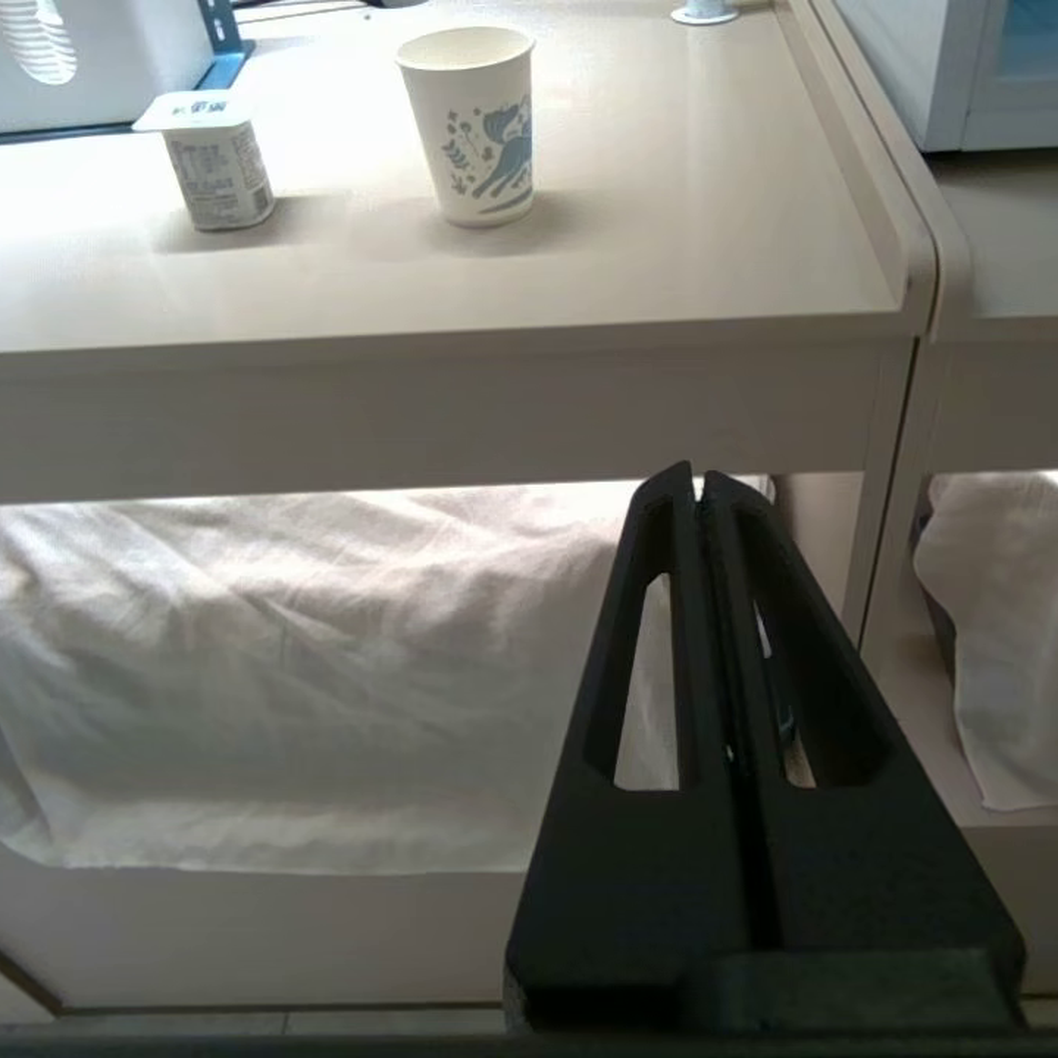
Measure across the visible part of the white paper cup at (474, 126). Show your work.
Real size ≈ 5.8 cm
Endpoints: (418, 126), (531, 126)
Apparent size = 531 - 418 = 113 px
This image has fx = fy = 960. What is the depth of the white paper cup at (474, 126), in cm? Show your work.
Distance from the camera = focal length · real size / apparent size = 960 · 5.8 / 113 = 49.3 cm
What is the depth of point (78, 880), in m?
0.861
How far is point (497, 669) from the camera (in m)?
0.771
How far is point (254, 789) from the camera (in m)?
0.830
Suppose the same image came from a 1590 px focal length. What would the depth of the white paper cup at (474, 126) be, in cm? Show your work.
Distance from the camera = focal length · real size / apparent size = 1590 · 5.8 / 113 = 81.6 cm
